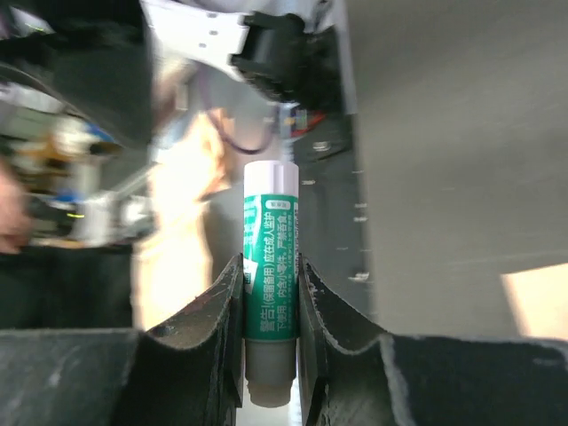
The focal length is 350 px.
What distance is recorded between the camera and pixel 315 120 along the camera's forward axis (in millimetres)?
492

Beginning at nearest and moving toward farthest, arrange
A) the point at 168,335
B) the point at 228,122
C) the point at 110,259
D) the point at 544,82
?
the point at 168,335, the point at 544,82, the point at 228,122, the point at 110,259

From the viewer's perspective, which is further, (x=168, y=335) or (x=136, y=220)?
(x=136, y=220)

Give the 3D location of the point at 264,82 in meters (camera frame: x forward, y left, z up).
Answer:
(0.418, 0.023, 0.161)

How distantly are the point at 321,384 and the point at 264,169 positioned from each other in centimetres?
7.1

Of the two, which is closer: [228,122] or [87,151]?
[228,122]

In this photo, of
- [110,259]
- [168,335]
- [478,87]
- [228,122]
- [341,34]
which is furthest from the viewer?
[110,259]

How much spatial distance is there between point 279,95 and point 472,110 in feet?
0.750

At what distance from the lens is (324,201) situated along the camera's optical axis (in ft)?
1.540

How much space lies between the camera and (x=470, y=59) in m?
0.362

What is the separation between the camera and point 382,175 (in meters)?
0.417

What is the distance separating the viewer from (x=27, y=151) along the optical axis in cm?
382.6

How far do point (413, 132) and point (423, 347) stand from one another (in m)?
0.402

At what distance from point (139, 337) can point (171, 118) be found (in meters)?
0.890

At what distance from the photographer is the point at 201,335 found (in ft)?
0.242

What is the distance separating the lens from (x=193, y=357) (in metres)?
0.052

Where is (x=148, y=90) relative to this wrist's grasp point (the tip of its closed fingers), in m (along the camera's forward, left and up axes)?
(0.033, 0.068, 0.086)

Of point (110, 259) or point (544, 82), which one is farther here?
point (110, 259)

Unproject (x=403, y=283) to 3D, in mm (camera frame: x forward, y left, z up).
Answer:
(378, -130, -74)

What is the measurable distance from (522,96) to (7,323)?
1038 millimetres

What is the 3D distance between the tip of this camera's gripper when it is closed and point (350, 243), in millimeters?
296

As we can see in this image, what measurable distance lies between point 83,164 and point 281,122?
4047mm

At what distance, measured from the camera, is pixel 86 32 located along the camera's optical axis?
171 millimetres

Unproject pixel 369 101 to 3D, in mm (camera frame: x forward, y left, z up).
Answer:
(447, -111, 148)

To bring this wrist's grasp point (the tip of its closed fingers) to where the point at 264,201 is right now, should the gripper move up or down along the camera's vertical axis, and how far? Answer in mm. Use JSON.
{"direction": "up", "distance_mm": 25}

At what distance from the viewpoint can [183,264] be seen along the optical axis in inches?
25.89

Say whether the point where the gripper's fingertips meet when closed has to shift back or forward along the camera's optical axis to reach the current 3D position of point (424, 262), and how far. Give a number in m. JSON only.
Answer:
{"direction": "forward", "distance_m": 0.216}
